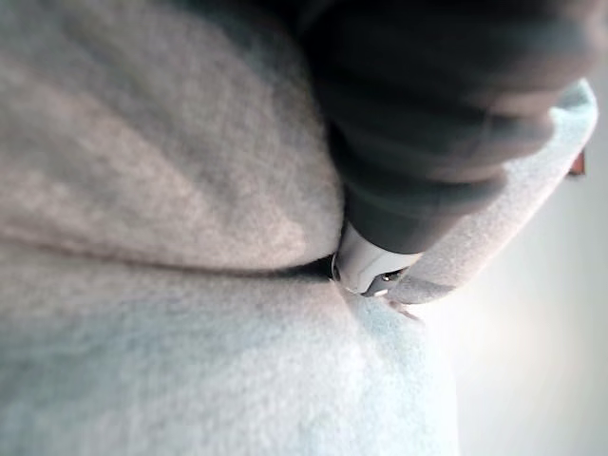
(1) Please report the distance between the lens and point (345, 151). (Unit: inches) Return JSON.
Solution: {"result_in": 2.7}
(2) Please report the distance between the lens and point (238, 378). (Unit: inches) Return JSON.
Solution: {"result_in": 2.8}
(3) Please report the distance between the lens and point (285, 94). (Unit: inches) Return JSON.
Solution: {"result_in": 2.5}
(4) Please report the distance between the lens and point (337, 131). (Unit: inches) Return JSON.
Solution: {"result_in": 2.7}
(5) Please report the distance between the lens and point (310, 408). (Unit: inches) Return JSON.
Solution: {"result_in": 3.2}
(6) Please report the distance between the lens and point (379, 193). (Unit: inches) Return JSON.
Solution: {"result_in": 2.6}
